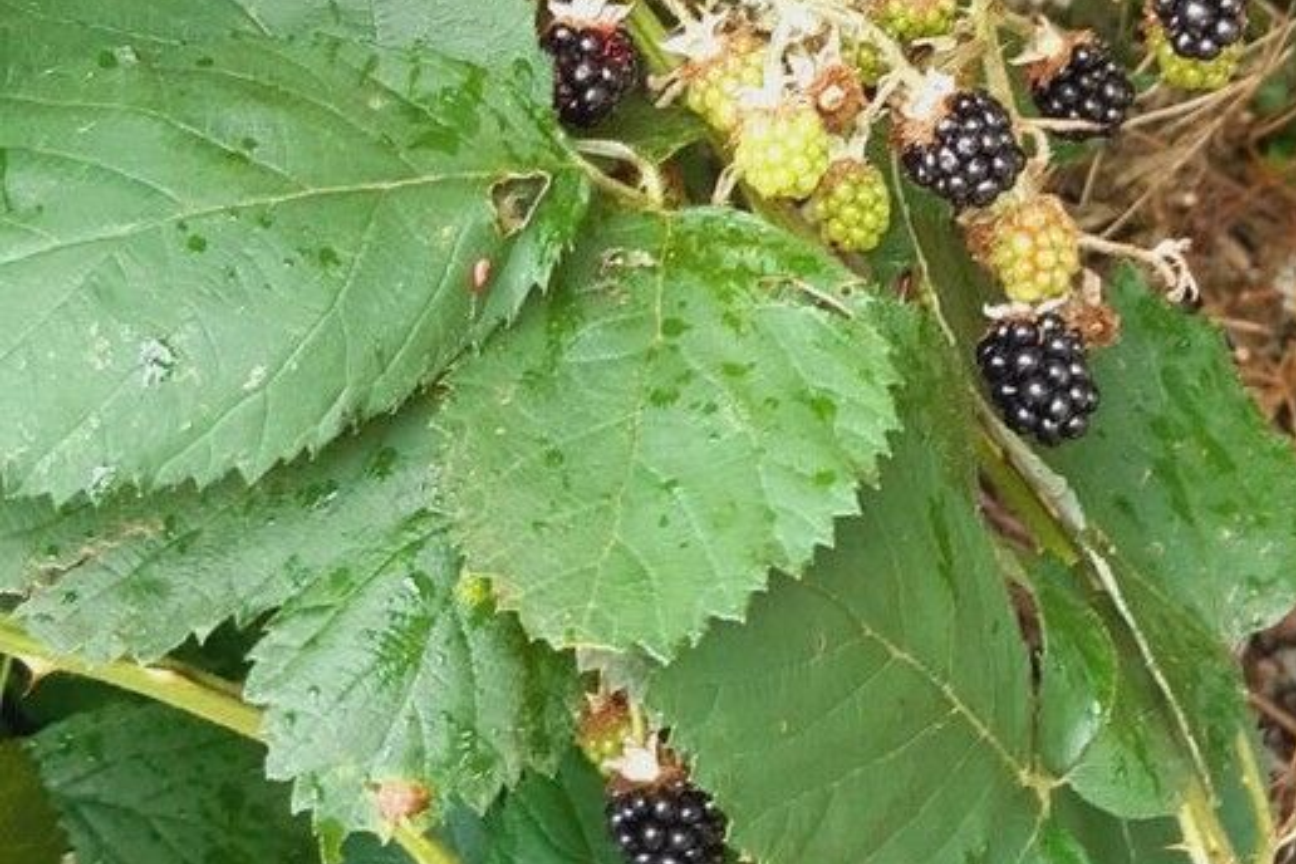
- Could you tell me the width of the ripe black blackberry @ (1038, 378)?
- About 20 millimetres across.
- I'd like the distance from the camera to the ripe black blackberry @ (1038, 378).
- Around 457 millimetres.
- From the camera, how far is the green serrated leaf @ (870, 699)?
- Around 428 millimetres.
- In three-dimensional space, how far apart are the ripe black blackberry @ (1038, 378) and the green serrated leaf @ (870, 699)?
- roughly 60 millimetres
